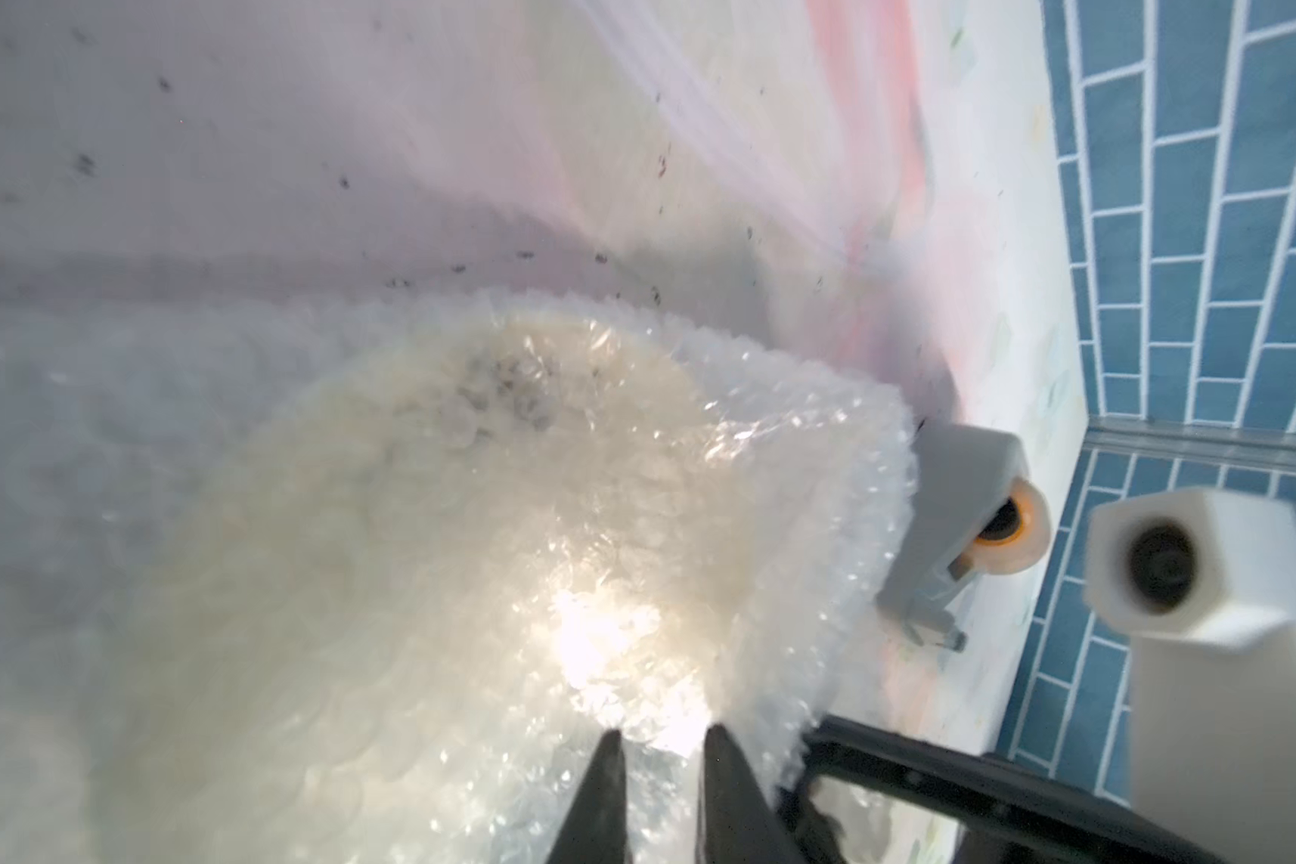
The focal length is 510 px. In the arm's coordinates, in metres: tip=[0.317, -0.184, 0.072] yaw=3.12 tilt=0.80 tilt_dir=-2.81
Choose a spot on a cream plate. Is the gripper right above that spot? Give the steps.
Cream plate: at (459, 556)
Going straight down, the gripper lands at: (539, 608)
Error right in the image ~ -0.017 m
Error up in the image ~ 0.019 m
Image right, in the arm's axes = (cos(yaw), sin(yaw)) = (cos(3.12), sin(3.12)) = (-1.000, 0.022)
Image up, in the arm's axes = (-sin(yaw), cos(yaw)) = (-0.022, -1.000)
Move = error right * image right + error up * image up = -0.017 * (-1.000, 0.022) + 0.019 * (-0.022, -1.000) = (0.017, -0.019) m
Goal = tip + move = (0.317, -0.184) + (0.017, -0.019) = (0.334, -0.203) m
Length of the move = sqrt(0.017**2 + (-0.019)**2) = 0.025 m
Lined up (within 0.02 m)? 0.025 >= 0.02, so no
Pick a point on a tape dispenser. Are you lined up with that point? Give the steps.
Tape dispenser: at (969, 532)
Going straight down, the gripper lands at: (539, 608)
Error right in the image ~ 0.218 m
Error up in the image ~ -0.034 m, after correcting for the viewing angle (in raw pixels, the point is above the landing spot)
Image right, in the arm's axes = (cos(yaw), sin(yaw)) = (cos(3.12), sin(3.12)) = (-1.000, 0.022)
Image up, in the arm's axes = (-sin(yaw), cos(yaw)) = (-0.022, -1.000)
Move = error right * image right + error up * image up = 0.218 * (-1.000, 0.022) + (-0.034) * (-0.022, -1.000) = (-0.217, 0.039) m
Goal = tip + move = (0.317, -0.184) + (-0.217, 0.039) = (0.100, -0.145) m
Length of the move = sqrt((-0.217)**2 + 0.039**2) = 0.220 m
Lined up (within 0.02 m)? 0.220 >= 0.02, so no
